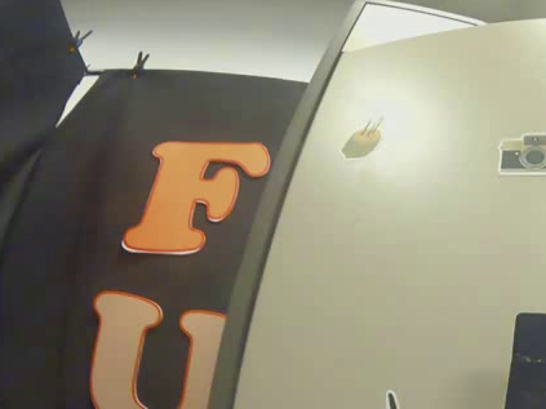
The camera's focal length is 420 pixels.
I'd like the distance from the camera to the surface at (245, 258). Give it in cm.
28.7 centimetres.

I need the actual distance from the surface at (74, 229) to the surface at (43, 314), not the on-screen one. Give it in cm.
20.1 centimetres.

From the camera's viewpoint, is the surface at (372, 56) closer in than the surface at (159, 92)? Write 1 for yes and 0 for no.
1

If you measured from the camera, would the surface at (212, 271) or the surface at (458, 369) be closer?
The surface at (458, 369).

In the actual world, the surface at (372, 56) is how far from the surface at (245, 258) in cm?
25.2 centimetres.

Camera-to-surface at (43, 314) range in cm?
70.0 centimetres.

